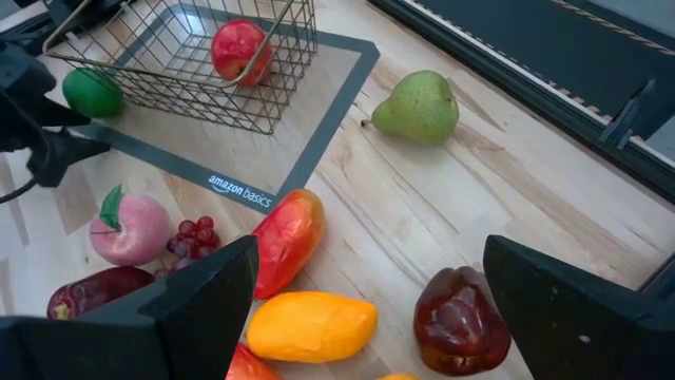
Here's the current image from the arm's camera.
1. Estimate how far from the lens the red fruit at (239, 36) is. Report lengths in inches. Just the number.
16.5
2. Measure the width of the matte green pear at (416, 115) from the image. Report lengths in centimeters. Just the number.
7.6
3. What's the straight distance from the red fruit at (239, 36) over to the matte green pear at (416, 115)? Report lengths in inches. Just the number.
9.4
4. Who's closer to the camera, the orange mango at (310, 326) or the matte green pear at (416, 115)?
orange mango
